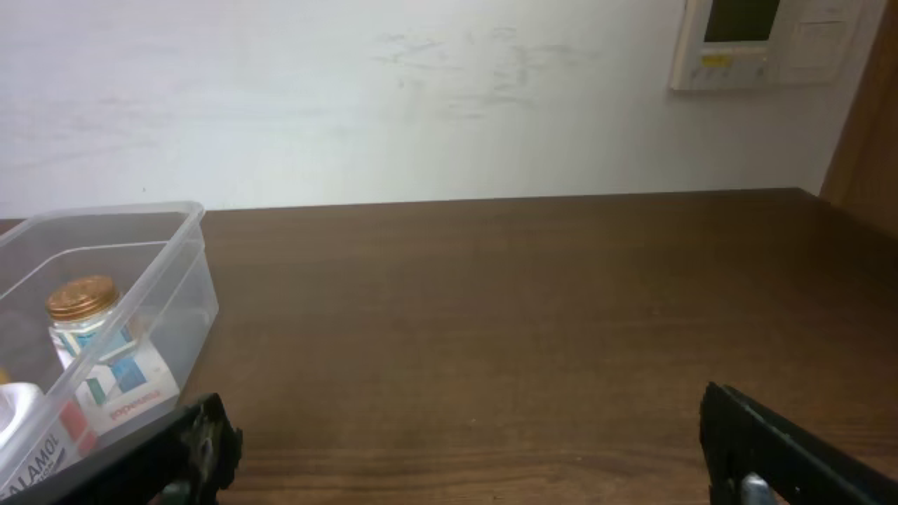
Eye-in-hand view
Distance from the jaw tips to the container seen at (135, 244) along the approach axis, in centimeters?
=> 27.8 centimeters along the approach axis.
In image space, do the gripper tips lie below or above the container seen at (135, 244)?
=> The gripper tips appear below the container seen at (135, 244) in the image.
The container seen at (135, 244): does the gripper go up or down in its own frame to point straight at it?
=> You'd move down.
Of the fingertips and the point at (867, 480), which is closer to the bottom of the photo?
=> The point at (867, 480) is nearer the bottom of the photo than the fingertips.
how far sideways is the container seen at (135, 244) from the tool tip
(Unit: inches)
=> Around 10.4 inches left.
